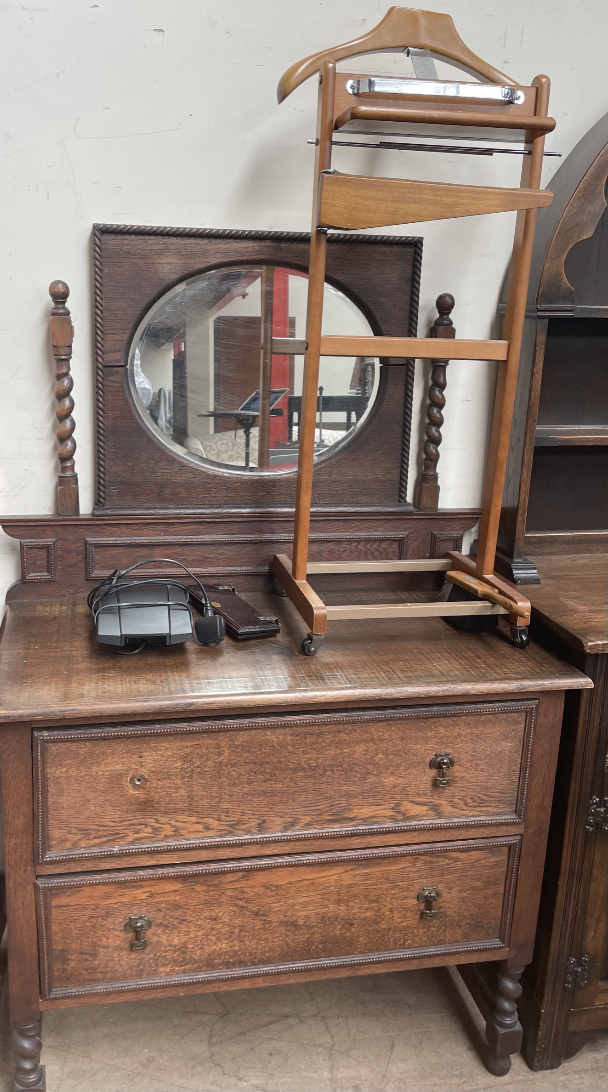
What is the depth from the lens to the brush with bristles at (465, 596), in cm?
192.0
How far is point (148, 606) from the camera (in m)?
1.705
